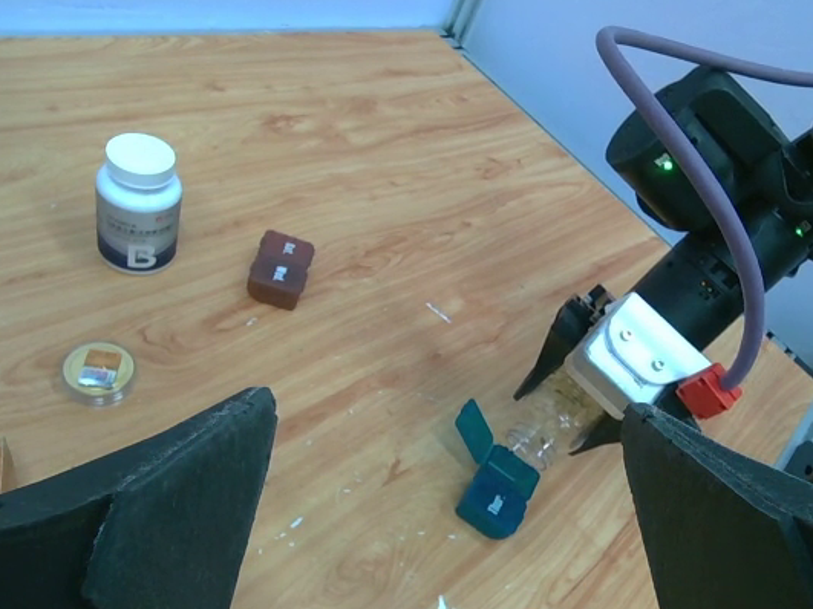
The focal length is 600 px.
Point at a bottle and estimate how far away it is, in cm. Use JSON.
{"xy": [138, 184], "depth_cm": 36.4}
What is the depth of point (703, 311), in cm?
33.5
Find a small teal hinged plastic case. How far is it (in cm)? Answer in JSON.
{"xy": [498, 493], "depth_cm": 39.4}
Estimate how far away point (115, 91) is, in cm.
52.2
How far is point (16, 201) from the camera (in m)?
0.413
